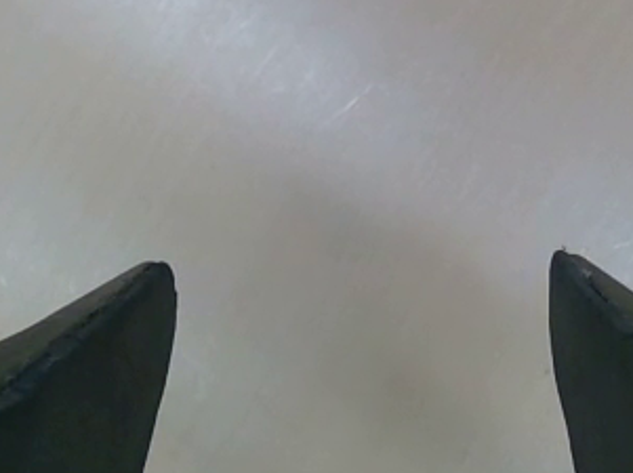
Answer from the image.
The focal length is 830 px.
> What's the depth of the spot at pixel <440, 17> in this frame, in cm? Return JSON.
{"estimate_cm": 30.1}
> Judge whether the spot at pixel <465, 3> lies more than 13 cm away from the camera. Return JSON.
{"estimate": true}
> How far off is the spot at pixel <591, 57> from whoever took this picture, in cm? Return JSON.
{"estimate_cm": 28.9}
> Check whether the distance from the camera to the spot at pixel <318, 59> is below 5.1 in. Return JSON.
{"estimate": false}
